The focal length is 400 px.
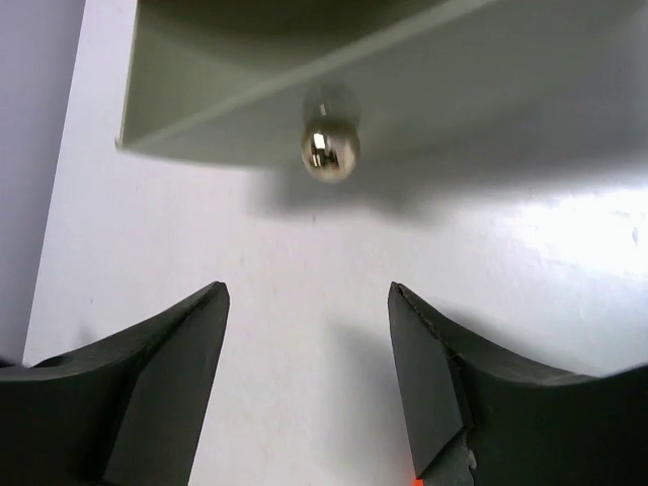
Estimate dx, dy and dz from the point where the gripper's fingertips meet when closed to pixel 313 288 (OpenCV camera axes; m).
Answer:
(0.000, 0.006, 0.079)

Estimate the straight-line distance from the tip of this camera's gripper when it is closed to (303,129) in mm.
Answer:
63

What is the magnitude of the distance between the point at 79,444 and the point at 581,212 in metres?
0.16

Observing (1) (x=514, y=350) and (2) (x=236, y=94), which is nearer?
(1) (x=514, y=350)

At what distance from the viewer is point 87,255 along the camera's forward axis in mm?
485

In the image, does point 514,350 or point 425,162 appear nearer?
point 514,350

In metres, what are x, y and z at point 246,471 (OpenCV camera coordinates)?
(-0.049, 0.140, 0.248)

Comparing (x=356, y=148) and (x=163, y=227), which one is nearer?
(x=356, y=148)

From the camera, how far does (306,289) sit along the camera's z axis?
0.23 metres

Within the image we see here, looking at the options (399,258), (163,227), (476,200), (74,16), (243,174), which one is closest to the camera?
(476,200)

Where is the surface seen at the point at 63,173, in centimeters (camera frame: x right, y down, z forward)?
(-39.8, -11.5, 59.8)

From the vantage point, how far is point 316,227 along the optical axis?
0.23m

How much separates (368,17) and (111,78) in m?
0.43

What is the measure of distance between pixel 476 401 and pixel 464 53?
83mm

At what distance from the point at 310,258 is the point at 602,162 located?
14.6 cm

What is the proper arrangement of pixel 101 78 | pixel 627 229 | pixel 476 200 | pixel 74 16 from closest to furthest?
pixel 627 229 → pixel 476 200 → pixel 101 78 → pixel 74 16

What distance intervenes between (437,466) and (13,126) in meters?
0.77

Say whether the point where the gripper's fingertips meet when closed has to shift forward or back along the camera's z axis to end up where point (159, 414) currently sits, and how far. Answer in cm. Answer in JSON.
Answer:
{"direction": "back", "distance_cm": 6.1}

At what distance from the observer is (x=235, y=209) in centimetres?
28.8

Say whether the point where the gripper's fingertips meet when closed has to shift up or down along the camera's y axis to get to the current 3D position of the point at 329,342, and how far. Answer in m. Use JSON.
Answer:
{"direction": "down", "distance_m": 0.034}

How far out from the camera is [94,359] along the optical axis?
0.08 meters

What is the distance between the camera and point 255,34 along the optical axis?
0.21 m

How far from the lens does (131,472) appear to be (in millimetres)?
78

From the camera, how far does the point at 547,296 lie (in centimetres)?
14.9

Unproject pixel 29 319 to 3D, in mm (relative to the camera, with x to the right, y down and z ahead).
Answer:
(-502, 120, 669)

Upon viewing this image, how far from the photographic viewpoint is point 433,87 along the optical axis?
11.9 centimetres

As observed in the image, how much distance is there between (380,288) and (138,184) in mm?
315
